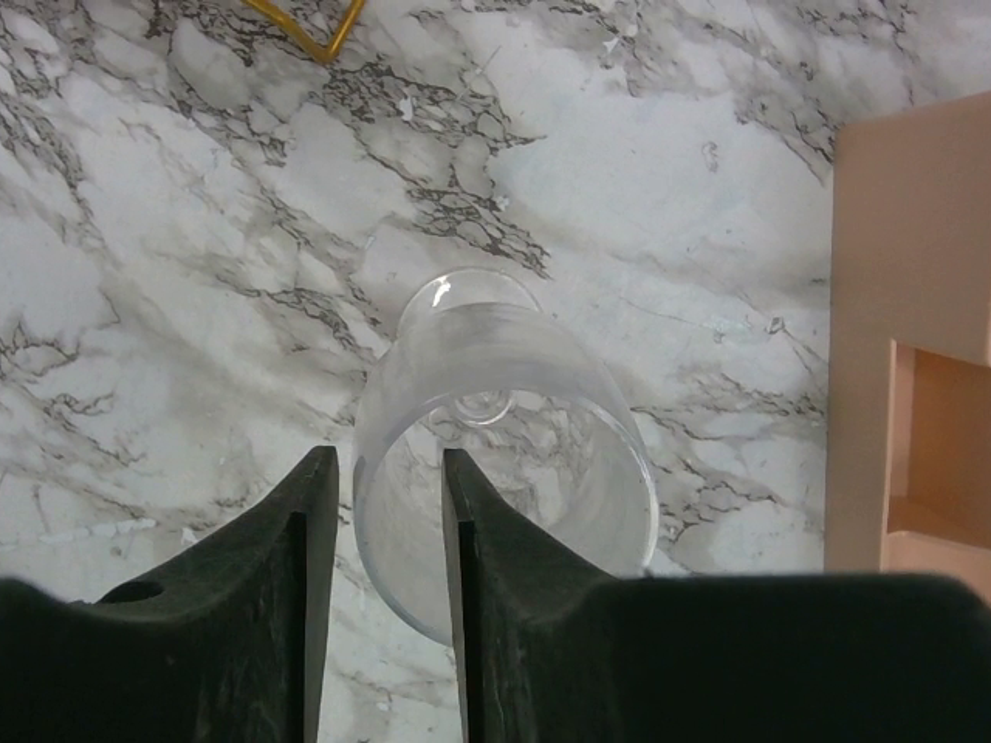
I need to line up with the organizer seen at x=948, y=378. How far sideways, in cm? Answer: right: 21.7
How far forward must the end effector still travel before its fingertips come level with the organizer seen at x=948, y=378, in cm? Just the number. Answer: 8.7
